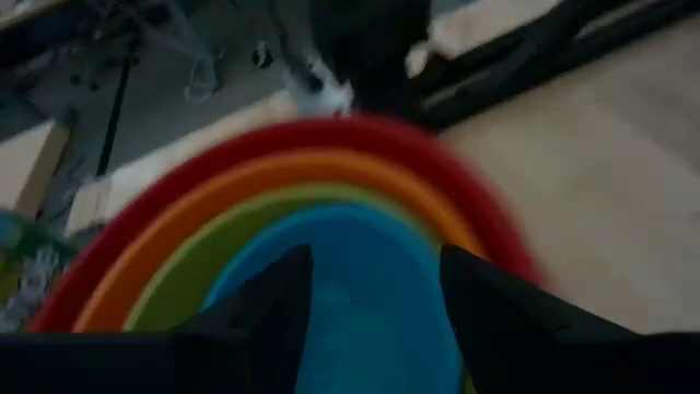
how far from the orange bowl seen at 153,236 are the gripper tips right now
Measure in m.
0.163 m
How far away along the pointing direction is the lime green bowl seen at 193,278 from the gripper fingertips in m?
0.087 m
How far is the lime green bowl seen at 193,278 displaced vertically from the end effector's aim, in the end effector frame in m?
0.062 m down
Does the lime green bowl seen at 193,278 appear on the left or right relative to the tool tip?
Left
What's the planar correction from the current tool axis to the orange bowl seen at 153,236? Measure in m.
0.129 m left; 0.037 m down
